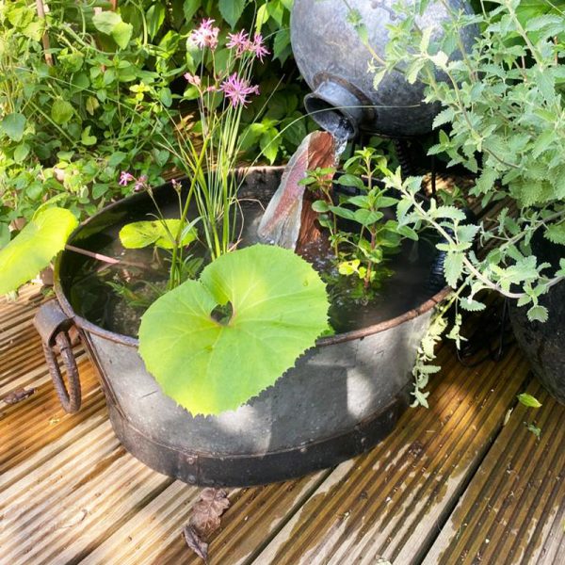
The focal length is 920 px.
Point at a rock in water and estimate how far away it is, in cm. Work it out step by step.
Location: (292, 194)
Endpoints: (276, 244), (321, 132)
Size in the image = sqrt((321 - 276)^2 + (244 - 132)^2) = 121 px
True size: about 20.3 cm
Distance = focal length * true size / size in the image = 920 * 20.3 / 121 = 154.3 cm
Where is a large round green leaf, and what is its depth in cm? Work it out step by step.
Location: (239, 335)
Endpoints: (156, 379), (316, 273)
Size in the image = sqrt((316 - 156)^2 + (379 - 273)^2) = 192 px
True size: about 24.4 cm
Distance = focal length * true size / size in the image = 920 * 24.4 / 192 = 116.9 cm
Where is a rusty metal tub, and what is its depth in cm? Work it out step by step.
Location: (270, 420)
Endpoints: (47, 352), (400, 411)
Size in the image = sqrt((400 - 47)^2 + (411 - 352)^2) = 358 px
True size: about 51.9 cm
Distance = focal length * true size / size in the image = 920 * 51.9 / 358 = 133.4 cm
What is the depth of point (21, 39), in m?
1.761
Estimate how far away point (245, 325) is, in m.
1.170
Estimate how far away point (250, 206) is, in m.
1.717
